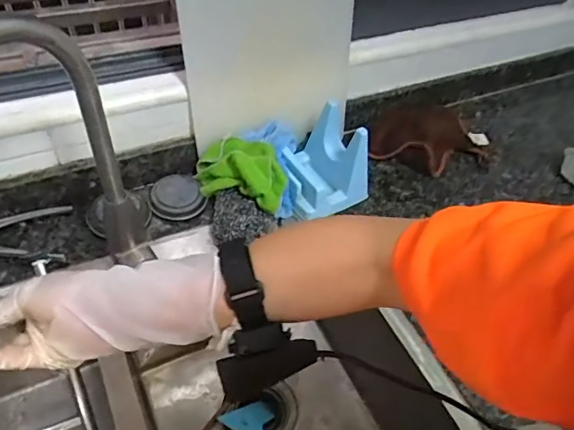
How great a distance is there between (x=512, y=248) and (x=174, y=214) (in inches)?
19.84

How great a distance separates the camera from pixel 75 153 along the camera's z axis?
2.115 feet

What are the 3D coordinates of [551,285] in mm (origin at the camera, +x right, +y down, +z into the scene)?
(130, 35, 239)

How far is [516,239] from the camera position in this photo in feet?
0.88

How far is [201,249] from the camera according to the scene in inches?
26.54

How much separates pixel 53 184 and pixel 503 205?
0.58 meters

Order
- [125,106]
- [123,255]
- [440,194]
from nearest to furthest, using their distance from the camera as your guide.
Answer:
[123,255], [125,106], [440,194]

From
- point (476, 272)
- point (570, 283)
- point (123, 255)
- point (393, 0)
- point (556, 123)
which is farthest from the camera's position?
point (556, 123)

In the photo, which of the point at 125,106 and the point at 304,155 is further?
the point at 304,155

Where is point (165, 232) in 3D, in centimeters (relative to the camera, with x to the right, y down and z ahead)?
(-17.0, 2.5, 67.5)

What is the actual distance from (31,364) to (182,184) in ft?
1.26

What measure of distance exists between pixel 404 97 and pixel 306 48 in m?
0.19

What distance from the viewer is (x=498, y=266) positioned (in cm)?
26.6

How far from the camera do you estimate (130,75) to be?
0.68 meters

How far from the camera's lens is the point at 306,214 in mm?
709

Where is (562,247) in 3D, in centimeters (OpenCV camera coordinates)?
(13.8, 1.6, 24.4)

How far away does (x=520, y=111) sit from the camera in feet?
3.37

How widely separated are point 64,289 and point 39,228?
36.6 cm

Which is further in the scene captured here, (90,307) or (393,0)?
(393,0)

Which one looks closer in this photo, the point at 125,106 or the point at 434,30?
the point at 125,106

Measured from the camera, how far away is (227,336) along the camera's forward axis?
356 mm

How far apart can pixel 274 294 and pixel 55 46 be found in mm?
240

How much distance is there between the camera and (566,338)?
23.3 centimetres
